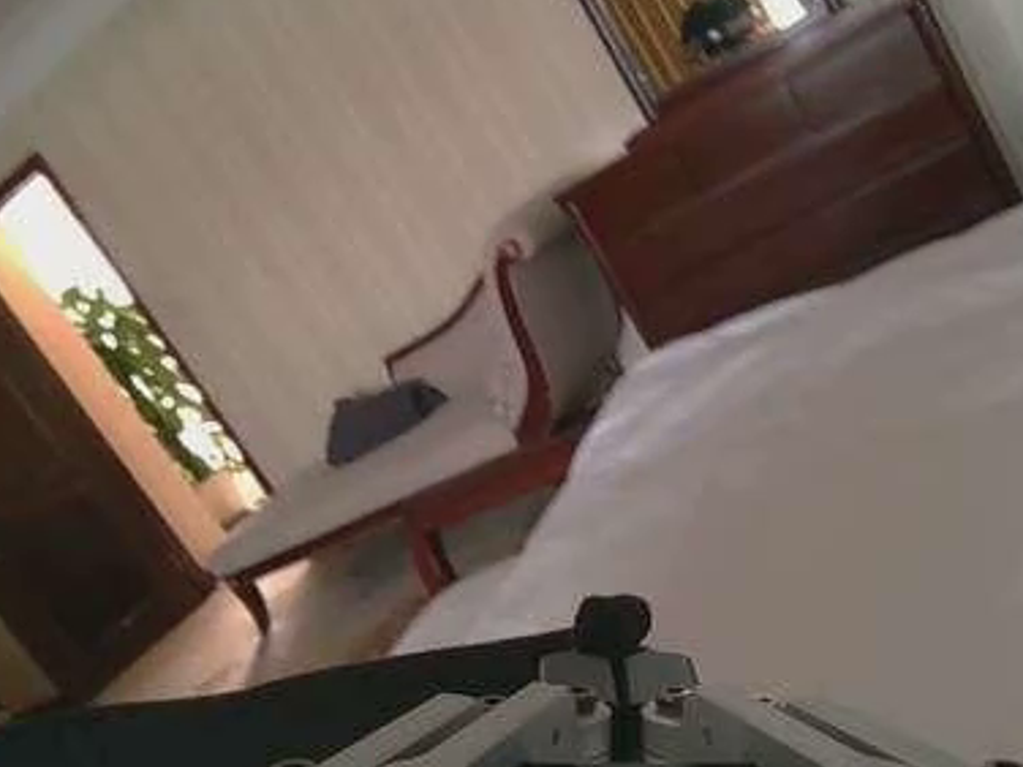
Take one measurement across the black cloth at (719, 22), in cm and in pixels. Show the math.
True size: about 22.1 cm
Edges: (681, 35), (750, 12)
Apparent size = sqrt((750 - 681)^2 + (35 - 12)^2) = 73 px
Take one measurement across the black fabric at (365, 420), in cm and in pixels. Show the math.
True size: about 46.4 cm
Edges: (326, 440), (433, 386)
Apparent size = sqrt((433 - 326)^2 + (440 - 386)^2) = 120 px
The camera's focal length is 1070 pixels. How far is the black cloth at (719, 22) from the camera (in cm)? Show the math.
Depth = focal length * true size / apparent size = 1070 * 22.1 / 73 = 323.9 cm
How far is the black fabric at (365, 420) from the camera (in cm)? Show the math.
Depth = focal length * true size / apparent size = 1070 * 46.4 / 120 = 413.7 cm
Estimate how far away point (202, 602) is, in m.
5.228
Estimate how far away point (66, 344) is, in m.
5.108
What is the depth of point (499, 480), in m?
1.907
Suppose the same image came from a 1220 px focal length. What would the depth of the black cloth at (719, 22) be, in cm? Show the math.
Depth = focal length * true size / apparent size = 1220 * 22.1 / 73 = 369.3 cm
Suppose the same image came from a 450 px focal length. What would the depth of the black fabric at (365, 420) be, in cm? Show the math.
Depth = focal length * true size / apparent size = 450 * 46.4 / 120 = 174.0 cm
